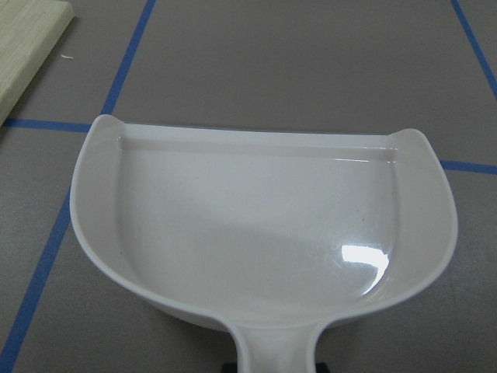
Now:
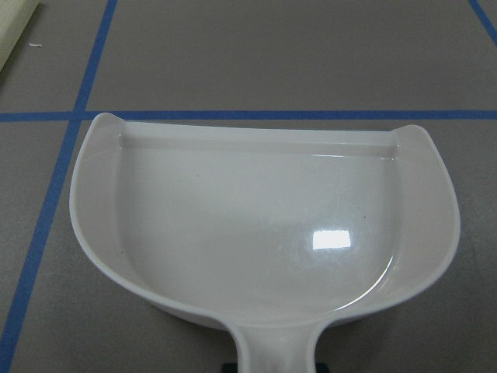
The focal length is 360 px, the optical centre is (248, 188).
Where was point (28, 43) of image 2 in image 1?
[60, 55]
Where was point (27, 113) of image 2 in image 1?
[53, 122]
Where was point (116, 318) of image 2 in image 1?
[117, 326]
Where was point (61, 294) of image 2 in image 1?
[69, 298]
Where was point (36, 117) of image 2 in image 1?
[61, 127]
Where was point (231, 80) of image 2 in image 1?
[245, 109]
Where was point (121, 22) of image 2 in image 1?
[148, 43]
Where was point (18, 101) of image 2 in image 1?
[45, 110]
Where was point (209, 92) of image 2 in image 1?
[224, 119]
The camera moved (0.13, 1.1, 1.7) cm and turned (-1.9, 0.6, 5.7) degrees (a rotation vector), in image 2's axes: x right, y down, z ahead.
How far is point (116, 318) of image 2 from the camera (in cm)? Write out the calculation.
In image 1: (117, 326)
Lens distortion: small
Corrected for the turn = (117, 326) rotated by (1.9, -0.6, -5.7) degrees = (128, 325)
Shift in x = 128 − 116 = 12 px
Pixels from centre = 128 − 248 = -120 px
Depth = (focal length × move right − pixels from centre × move ahead) / shift = (360 × 0.13 − (-120) × 1.7) / 12 = (46.8 − (-204)) / 12 = 250.8 / 12 = 20.9 cm
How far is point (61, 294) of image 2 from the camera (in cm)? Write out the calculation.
In image 1: (69, 298)
Lens distortion: small
Corrected for the turn = (69, 298) rotated by (1.9, -0.6, -5.7) degrees = (77, 303)
Shift in x = 77 − 61 = 16 px
Pixels from centre = 77 − 248 = -171 px
Depth = (focal length × move right − pixels from centre × move ahead) / shift = (360 × 0.13 − (-171) × 1.7) / 16 = (46.8 − (-290.7)) / 16 = 337.5 / 16 = 21.1 cm
